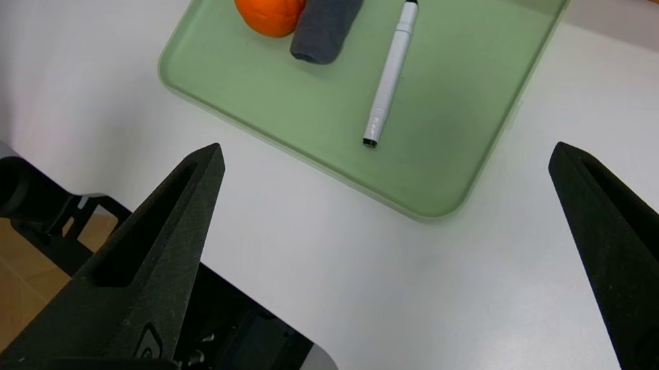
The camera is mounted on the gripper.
[request] Of the spot at column 371, row 340 and the spot at column 170, row 100, which one is farther from the camera?
1: the spot at column 371, row 340 2: the spot at column 170, row 100
[reply] 2
[request] Of the spot at column 334, row 369 and the spot at column 392, row 51, which one is farther from the camera?
1: the spot at column 392, row 51 2: the spot at column 334, row 369
[reply] 2
[request] Of the spot at column 81, row 129 and the spot at column 450, row 233, which one is farther from the camera?
1: the spot at column 81, row 129 2: the spot at column 450, row 233
[reply] 1
[request] How far back from the lens is the spot at column 388, row 182?
1: 118 cm 2: 23 cm 3: 40 cm 4: 68 cm
[reply] 3
